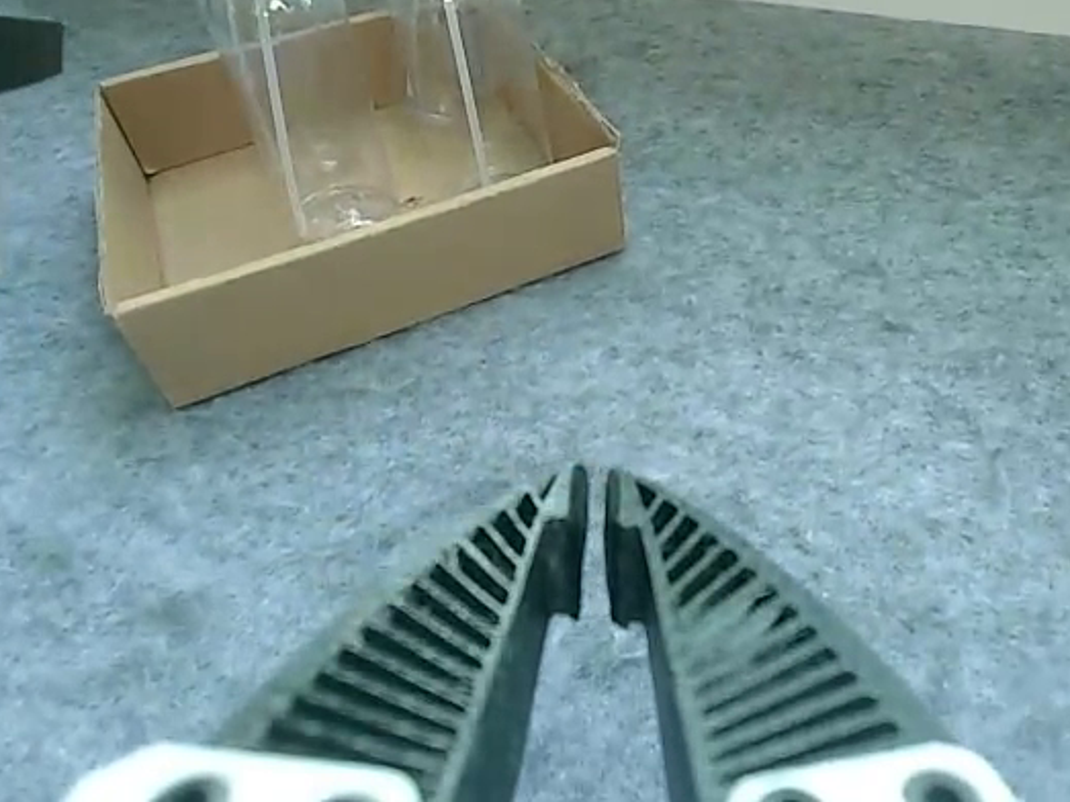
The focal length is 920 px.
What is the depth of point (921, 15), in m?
0.427
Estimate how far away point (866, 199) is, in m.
0.330
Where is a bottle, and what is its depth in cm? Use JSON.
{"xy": [279, 23], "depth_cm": 28.3}
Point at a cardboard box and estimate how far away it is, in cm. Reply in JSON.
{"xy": [215, 295], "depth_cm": 25.6}
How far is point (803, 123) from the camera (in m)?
0.371
